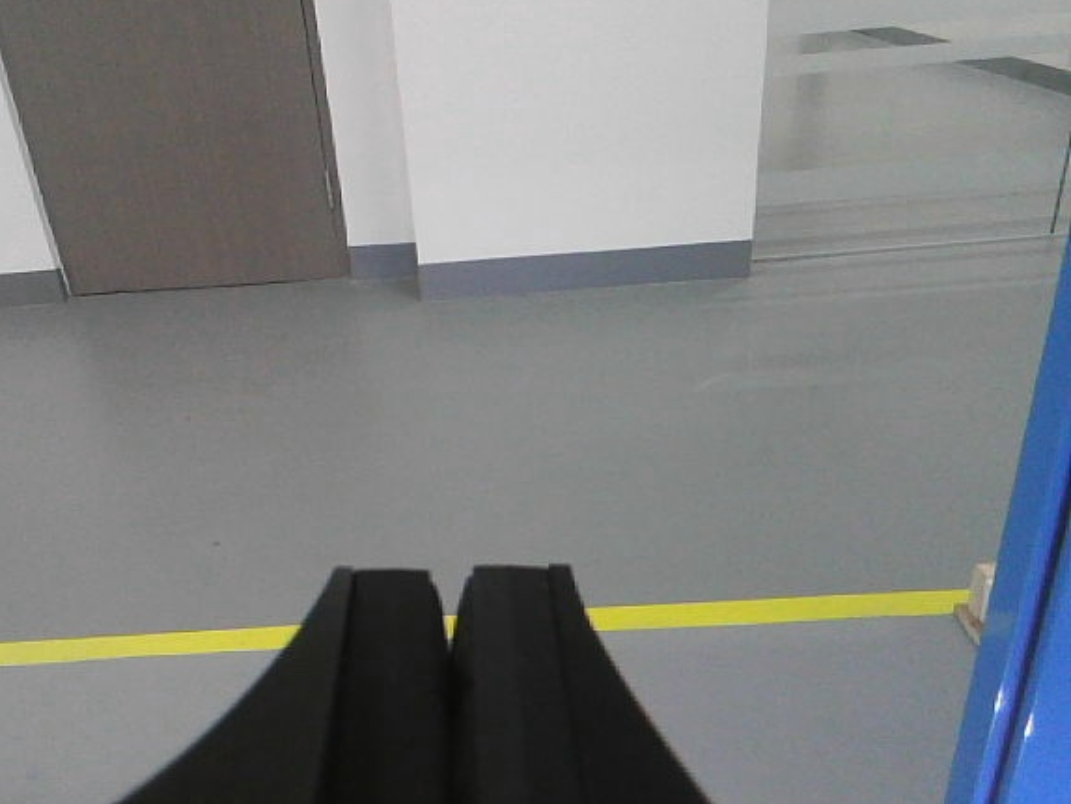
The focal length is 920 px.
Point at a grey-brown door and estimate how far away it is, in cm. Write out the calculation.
Position in the image: (178, 140)
Edges: (26, 144), (328, 121)
Size in pixels = sqrt((328 - 26)**2 + (144 - 121)**2) = 303 px
Actual size ~ 89.4 cm
Depth = focal length * actual size / size in pixels = 920 * 89.4 / 303 = 271.4 cm
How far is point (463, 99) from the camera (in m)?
2.42
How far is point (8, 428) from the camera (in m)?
2.19
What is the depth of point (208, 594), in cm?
155.3
